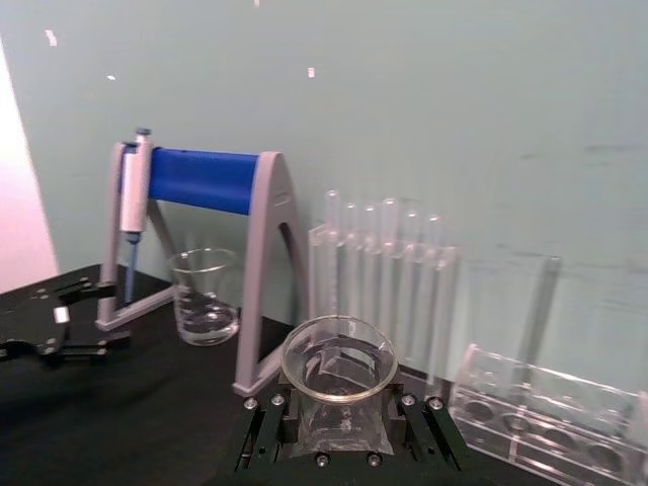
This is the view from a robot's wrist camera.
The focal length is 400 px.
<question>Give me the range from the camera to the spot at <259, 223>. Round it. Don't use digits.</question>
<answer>Forty-three centimetres.</answer>
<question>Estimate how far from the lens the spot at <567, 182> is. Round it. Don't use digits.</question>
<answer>Thirty-six centimetres.</answer>
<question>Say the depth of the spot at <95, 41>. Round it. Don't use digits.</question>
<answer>Sixty-eight centimetres.</answer>
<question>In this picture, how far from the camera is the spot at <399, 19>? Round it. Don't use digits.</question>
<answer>Forty centimetres.</answer>
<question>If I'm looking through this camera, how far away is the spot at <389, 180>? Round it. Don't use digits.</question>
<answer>Forty-six centimetres.</answer>
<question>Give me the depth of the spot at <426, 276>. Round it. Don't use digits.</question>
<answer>Forty-six centimetres.</answer>
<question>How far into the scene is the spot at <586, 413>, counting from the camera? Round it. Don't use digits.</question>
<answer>Thirty-nine centimetres.</answer>
